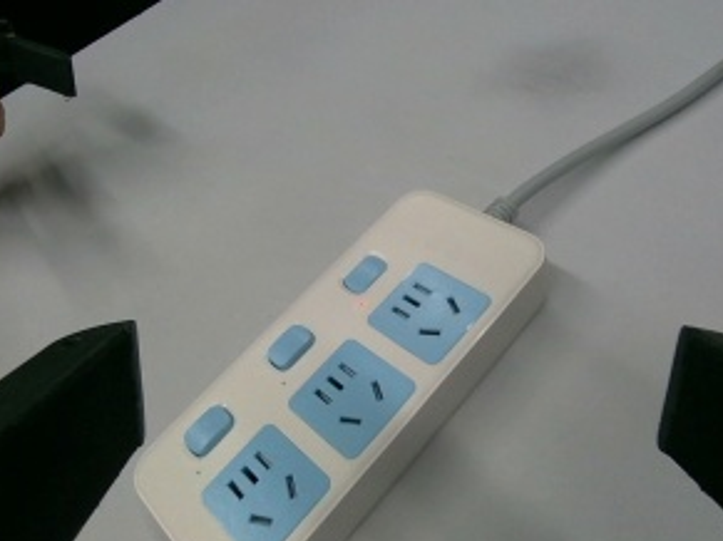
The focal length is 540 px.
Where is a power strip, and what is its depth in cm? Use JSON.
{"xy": [354, 383], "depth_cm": 18.9}
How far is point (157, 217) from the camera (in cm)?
32.9
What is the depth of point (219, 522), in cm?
17.4
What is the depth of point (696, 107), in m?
0.255
